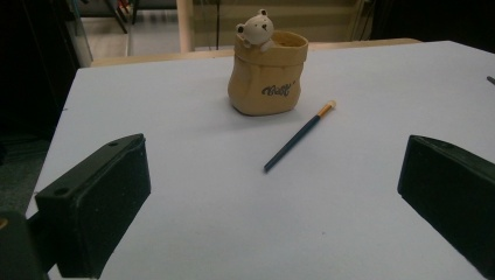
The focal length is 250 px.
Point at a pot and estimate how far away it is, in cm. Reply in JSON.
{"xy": [267, 72], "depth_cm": 25.4}
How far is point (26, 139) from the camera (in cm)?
133.7
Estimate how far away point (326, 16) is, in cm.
173.5
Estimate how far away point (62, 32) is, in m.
1.138
